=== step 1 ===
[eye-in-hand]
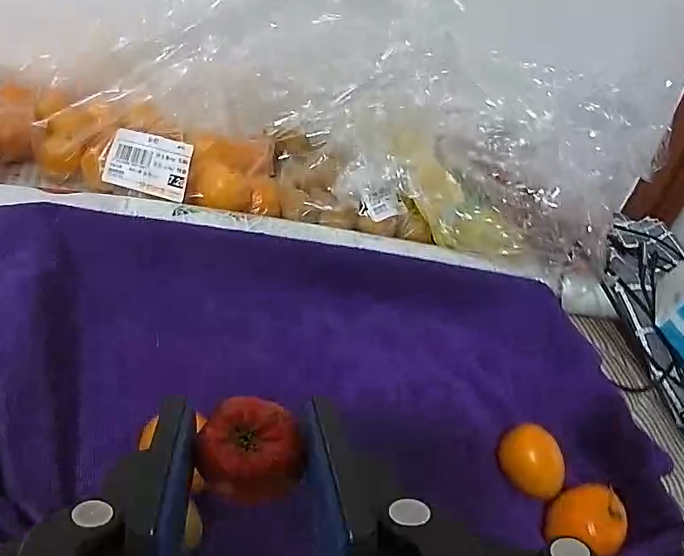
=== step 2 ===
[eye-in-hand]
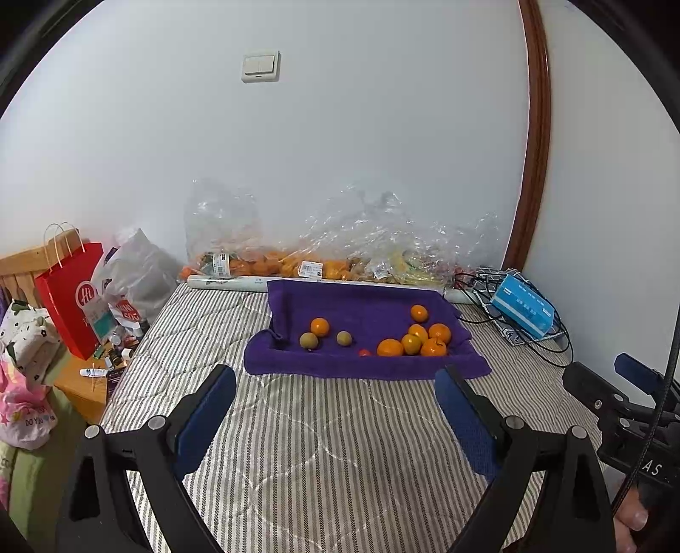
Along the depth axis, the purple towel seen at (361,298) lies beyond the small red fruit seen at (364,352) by 14.3 cm.
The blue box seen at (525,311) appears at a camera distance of 46.2 cm.
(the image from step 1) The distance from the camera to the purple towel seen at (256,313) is 28.2 cm.
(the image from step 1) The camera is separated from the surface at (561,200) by 39.0 cm.
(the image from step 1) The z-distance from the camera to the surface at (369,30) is 36.5 cm.
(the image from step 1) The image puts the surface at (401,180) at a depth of 36.0 cm.
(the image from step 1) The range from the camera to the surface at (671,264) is 51.4 cm.
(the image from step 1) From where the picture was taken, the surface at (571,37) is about 47.5 cm away.
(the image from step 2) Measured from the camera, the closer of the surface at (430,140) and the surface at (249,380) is the surface at (249,380).
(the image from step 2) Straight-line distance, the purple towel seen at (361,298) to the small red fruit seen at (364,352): 16.5 cm.
